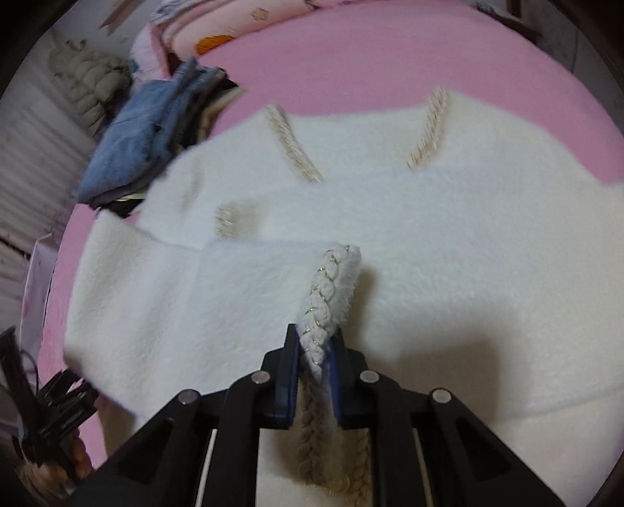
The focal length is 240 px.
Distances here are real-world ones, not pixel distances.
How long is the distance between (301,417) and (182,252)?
19.1cm

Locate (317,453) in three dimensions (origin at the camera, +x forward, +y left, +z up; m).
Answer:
(0.083, -0.002, -0.083)

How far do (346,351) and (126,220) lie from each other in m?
0.417

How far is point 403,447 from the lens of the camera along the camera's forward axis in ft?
0.153

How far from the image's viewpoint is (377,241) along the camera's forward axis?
0.149 m

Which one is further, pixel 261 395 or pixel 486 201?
pixel 486 201

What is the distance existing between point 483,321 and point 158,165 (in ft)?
1.186

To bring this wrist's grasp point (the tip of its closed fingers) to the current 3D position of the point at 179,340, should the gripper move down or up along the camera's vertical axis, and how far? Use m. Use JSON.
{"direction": "down", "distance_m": 0.024}

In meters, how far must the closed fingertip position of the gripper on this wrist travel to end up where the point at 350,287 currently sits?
0.034

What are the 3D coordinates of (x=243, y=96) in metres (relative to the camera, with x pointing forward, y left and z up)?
(0.308, 0.115, 0.287)

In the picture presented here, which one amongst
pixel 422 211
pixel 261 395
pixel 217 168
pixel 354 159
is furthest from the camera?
pixel 217 168

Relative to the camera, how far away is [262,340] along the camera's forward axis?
5.42 inches

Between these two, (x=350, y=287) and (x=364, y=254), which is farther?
(x=364, y=254)

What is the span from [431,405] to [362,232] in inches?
4.61

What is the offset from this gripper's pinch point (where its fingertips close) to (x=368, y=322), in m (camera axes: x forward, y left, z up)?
(0.003, -0.031, 0.005)

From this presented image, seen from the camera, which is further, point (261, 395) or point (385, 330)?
point (385, 330)

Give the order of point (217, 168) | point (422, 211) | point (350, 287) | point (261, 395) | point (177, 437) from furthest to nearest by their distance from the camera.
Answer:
point (217, 168) > point (422, 211) > point (350, 287) > point (261, 395) > point (177, 437)

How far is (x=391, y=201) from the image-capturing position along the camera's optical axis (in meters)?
0.158

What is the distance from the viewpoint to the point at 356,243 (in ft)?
0.505

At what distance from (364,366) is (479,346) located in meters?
0.079

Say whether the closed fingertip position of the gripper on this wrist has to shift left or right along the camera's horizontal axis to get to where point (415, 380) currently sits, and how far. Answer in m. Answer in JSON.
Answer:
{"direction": "right", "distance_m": 0.057}

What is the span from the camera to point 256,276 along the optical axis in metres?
0.153

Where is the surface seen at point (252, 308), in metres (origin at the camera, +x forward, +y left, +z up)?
(0.147, 0.039, -0.026)

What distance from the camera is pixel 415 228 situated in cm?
14.4

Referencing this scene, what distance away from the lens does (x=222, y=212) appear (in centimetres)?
18.5

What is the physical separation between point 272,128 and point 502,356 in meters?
0.281

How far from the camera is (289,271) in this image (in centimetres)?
14.5
